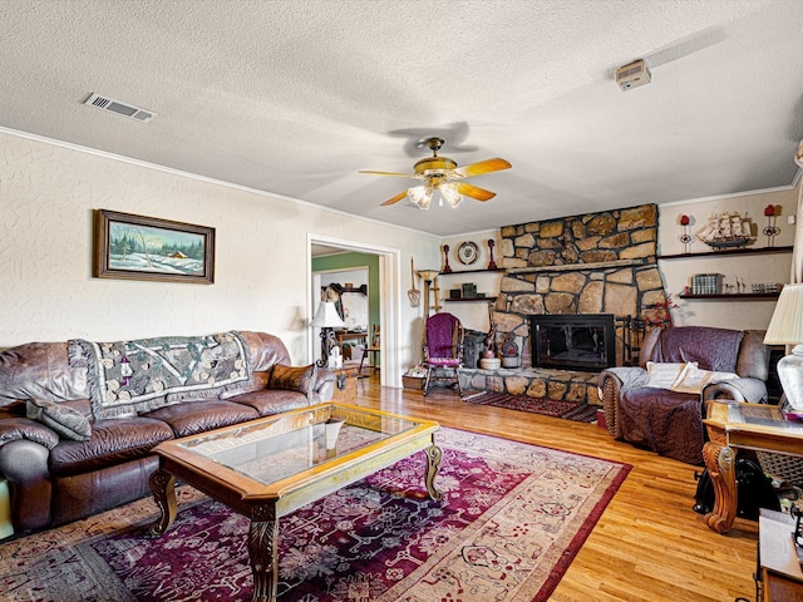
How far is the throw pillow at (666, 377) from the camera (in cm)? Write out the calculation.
Opposite edges: (646, 367), (685, 367)
True size ≈ 36.8 cm
Apparent size = 685 − 646 = 39 px
Focal length ≈ 400 px
Depth = focal length × true size / apparent size = 400 × 36.8 / 39 = 377.4 cm
